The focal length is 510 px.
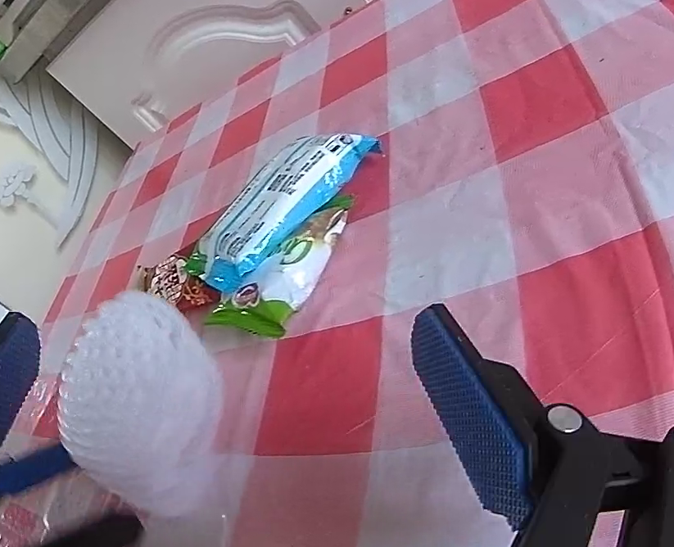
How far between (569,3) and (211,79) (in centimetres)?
40.1

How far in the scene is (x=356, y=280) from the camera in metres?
0.223

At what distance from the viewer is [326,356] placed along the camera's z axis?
21.0 cm

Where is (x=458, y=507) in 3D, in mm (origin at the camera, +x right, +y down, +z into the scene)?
(41, 73, 142)

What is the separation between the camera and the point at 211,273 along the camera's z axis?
0.245m

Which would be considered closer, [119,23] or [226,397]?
[226,397]

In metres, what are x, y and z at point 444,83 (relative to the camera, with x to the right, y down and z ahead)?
(0.062, -0.100, 0.258)

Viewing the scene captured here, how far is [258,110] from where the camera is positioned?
39.0 cm

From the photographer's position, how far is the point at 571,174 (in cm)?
18.0

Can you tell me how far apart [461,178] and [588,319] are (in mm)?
92

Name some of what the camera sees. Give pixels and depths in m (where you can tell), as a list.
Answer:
- green wrapper (282, 291): 0.215 m
- red wrapper (171, 287)
- blue-and-white wrapper (290, 201): 0.231 m
- white foam net (142, 422)

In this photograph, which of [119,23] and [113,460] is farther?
[119,23]

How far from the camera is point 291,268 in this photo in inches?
8.66

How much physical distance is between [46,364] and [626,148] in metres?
0.424

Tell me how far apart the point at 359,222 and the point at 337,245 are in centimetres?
1.5

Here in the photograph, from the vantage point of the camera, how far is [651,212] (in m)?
0.150

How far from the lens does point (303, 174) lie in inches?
9.37

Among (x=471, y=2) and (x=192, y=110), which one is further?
(x=192, y=110)
